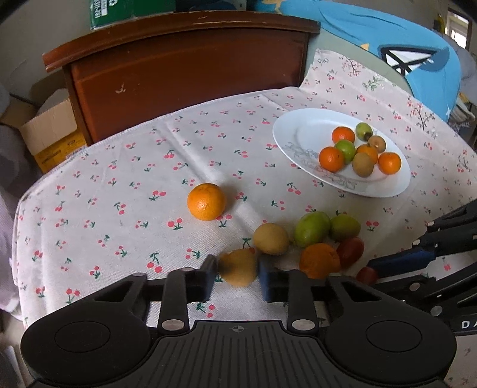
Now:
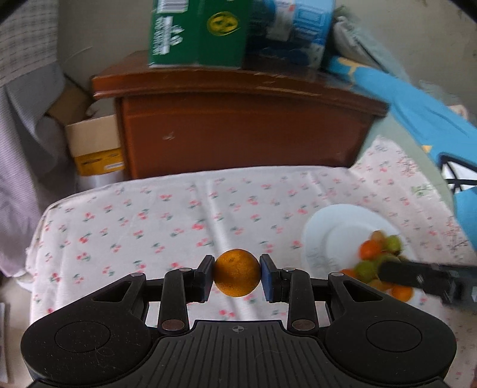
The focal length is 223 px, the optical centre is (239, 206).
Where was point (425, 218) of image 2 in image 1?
[385, 106]
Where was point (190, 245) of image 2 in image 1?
[166, 172]
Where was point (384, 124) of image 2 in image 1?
[319, 40]
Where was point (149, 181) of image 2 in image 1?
[111, 138]
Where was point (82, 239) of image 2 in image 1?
[57, 208]
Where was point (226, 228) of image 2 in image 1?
[196, 149]
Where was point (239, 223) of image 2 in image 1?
[207, 142]
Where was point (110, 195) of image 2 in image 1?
[76, 163]
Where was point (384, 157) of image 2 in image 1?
[328, 67]
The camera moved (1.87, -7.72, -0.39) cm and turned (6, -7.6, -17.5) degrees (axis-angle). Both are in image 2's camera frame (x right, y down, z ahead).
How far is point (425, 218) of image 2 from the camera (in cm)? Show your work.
In image 1: (385, 106)
Lens distortion: too large to triangulate
Estimated depth ~ 28.8 cm
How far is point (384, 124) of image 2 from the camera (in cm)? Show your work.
In image 1: (319, 40)
Lens distortion: too large to triangulate
Estimated depth ~ 35.9 cm
